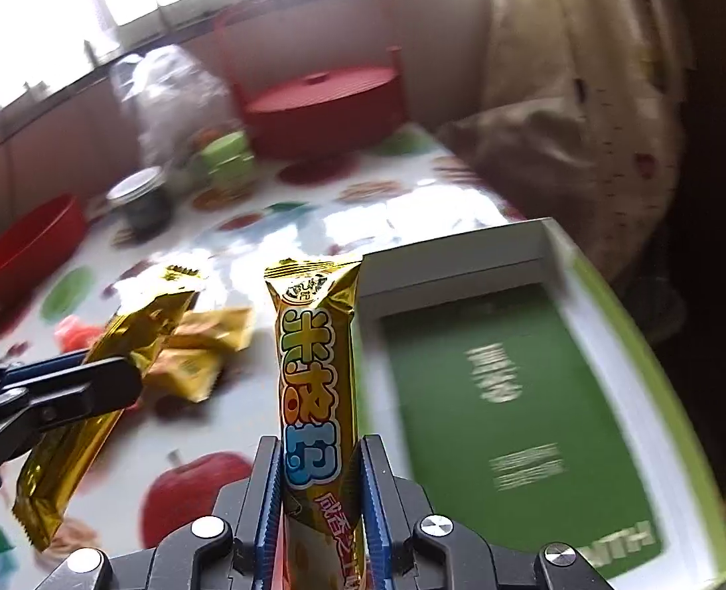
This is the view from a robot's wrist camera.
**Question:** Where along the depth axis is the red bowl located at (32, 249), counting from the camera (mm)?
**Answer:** 402 mm

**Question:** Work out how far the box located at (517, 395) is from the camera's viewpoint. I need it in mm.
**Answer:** 207 mm

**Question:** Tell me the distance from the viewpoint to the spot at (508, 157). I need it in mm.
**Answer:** 610 mm

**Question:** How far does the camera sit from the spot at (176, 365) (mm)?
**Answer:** 246 mm

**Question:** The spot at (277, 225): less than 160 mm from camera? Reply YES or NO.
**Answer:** NO

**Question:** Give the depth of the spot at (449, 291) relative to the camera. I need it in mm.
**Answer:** 274 mm

